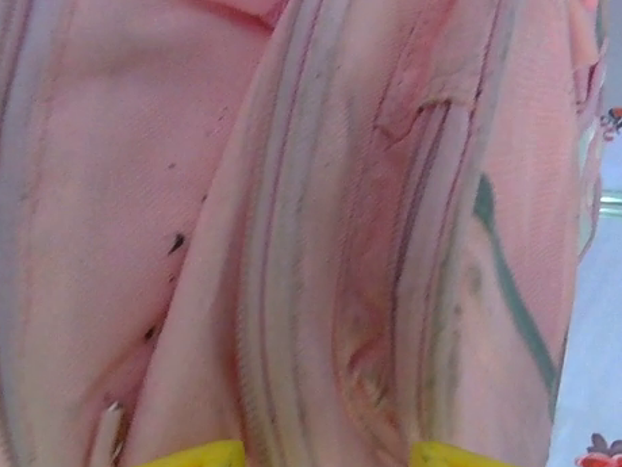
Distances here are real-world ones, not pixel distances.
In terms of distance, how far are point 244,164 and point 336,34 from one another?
2.9 cm

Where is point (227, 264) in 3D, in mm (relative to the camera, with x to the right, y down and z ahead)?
(-15, 6, 99)

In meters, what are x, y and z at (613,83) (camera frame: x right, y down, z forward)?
(0.316, -0.157, 0.556)

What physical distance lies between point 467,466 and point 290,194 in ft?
0.174

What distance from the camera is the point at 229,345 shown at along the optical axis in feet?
0.314

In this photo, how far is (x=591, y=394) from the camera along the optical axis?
27.05 inches

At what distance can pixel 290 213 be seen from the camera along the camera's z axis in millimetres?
94

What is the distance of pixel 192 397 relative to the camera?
0.311 ft

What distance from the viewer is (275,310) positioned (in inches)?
3.65

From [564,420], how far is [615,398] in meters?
0.071

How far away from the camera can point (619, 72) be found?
54.0 cm

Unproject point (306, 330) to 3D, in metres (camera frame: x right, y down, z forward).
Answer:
(-0.001, 0.017, 0.094)

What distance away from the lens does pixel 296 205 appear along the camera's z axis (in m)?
0.095

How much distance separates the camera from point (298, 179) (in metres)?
0.096

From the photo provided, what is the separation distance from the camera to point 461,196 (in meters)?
0.098
